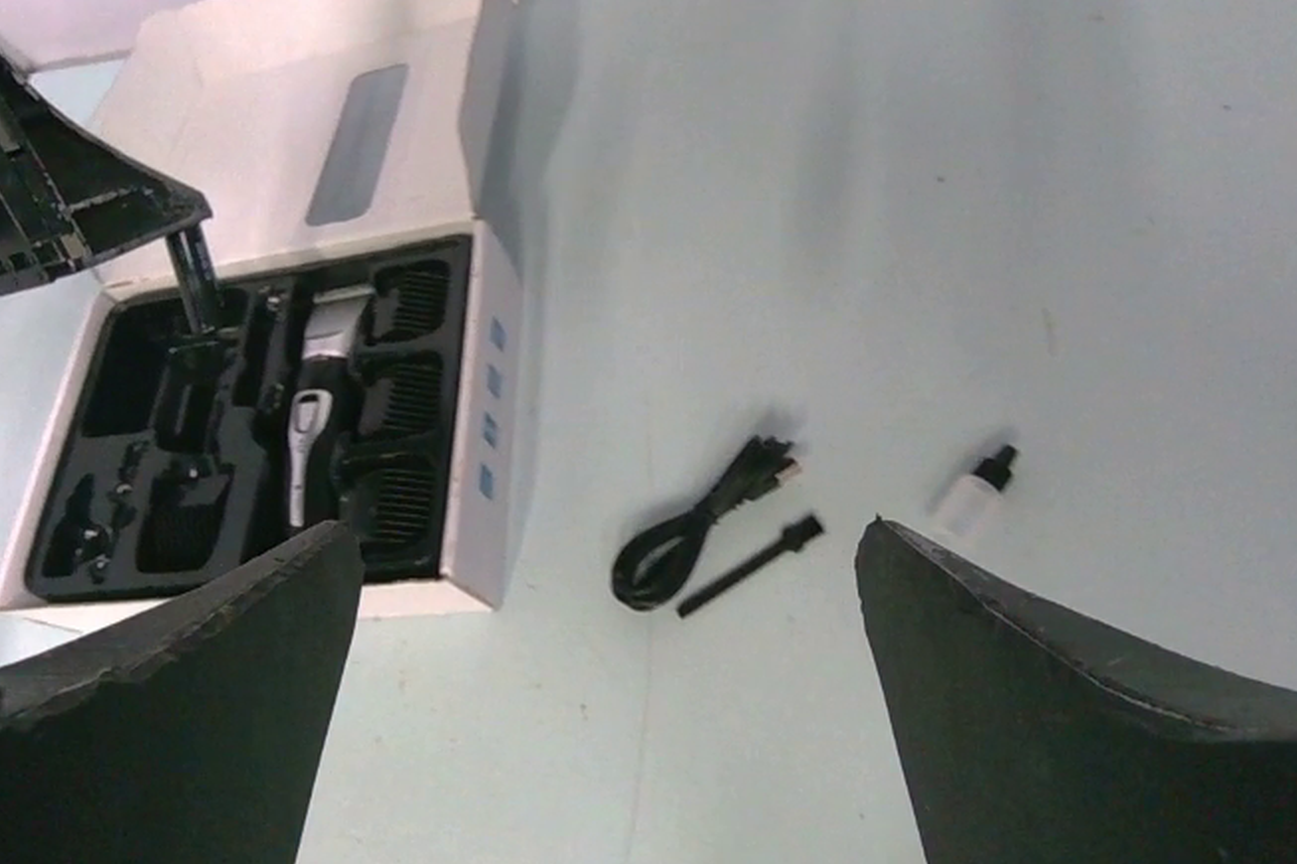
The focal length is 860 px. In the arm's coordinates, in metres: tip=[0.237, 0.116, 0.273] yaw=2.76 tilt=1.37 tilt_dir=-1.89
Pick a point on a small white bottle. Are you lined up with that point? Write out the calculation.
Small white bottle: pixel (964, 513)
Where the gripper would land if lowered straight down: (787, 747)
Error right in the picture ~ 0.089 m
Error up in the picture ~ 0.095 m
Picture right, in the arm's axes = (cos(yaw), sin(yaw)) = (cos(2.76), sin(2.76)) = (-0.928, 0.372)
Picture up, in the arm's axes = (-sin(yaw), cos(yaw)) = (-0.372, -0.928)
Move = error right * picture right + error up * picture up = 0.089 * (-0.928, 0.372) + 0.095 * (-0.372, -0.928) = (-0.118, -0.055) m
Target = tip + move = (0.237, 0.116) + (-0.118, -0.055) = (0.119, 0.061) m
Distance to move = sqrt((-0.118)**2 + (-0.055)**2) = 0.130 m
Lined up (within 0.02 m)? 0.130 >= 0.02, so no
